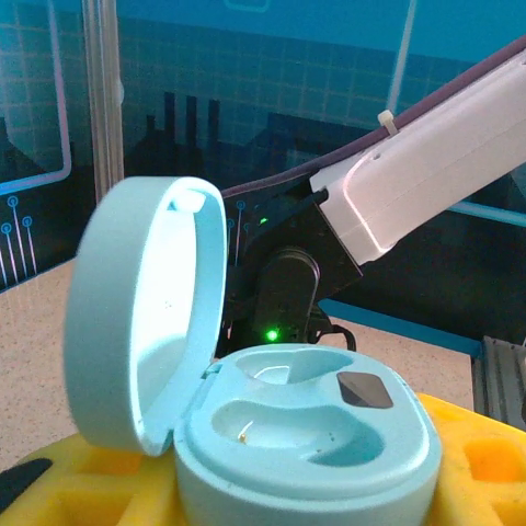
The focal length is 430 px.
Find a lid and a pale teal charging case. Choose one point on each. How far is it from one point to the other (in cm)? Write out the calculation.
Lid: at (133, 331), depth ≈ 4.9 cm
Pale teal charging case: at (292, 435), depth ≈ 6.5 cm
Offset in the image plane ≈ 2.6 cm
Depth offset = 6.5 − 4.9 = 1.6 cm
Total distance = √(offset in the image plane² + depth offset²) = √(2.6² + 1.6²) = 3.1 cm
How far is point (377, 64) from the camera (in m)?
0.610
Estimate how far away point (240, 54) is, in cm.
66.6
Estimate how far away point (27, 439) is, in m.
0.424
